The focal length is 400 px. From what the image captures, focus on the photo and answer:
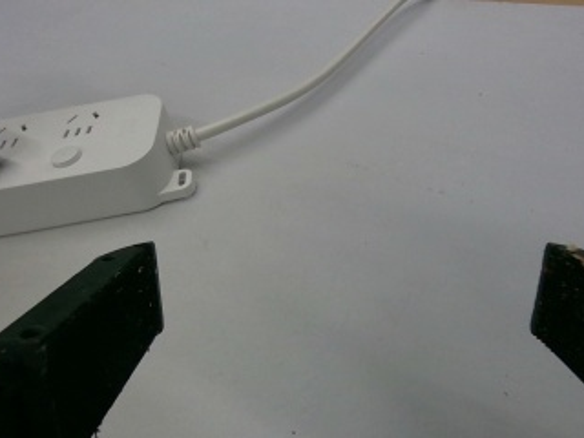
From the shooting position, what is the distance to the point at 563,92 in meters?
0.227

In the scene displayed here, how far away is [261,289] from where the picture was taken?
171 mm

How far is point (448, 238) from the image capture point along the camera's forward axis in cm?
17.3

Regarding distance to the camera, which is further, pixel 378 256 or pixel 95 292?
pixel 378 256

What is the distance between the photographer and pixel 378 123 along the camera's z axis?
0.762ft

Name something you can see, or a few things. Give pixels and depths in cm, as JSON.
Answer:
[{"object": "strip", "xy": [59, 168], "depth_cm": 19.6}]

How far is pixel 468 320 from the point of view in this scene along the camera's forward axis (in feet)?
0.485

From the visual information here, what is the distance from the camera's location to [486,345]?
140 mm

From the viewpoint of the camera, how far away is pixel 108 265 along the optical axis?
3.25 inches

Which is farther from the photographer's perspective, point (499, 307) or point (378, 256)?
point (378, 256)

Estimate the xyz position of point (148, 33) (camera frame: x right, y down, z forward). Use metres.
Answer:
(-0.130, -0.168, 0.363)

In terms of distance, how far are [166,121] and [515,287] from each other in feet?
0.629

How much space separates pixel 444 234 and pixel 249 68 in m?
0.197

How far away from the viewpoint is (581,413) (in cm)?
12.2

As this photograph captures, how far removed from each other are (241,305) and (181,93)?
18.2cm

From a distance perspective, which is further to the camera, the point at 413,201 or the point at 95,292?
the point at 413,201

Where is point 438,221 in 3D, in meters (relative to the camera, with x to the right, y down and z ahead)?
(0.068, 0.001, 0.180)

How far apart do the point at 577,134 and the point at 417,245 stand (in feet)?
0.382
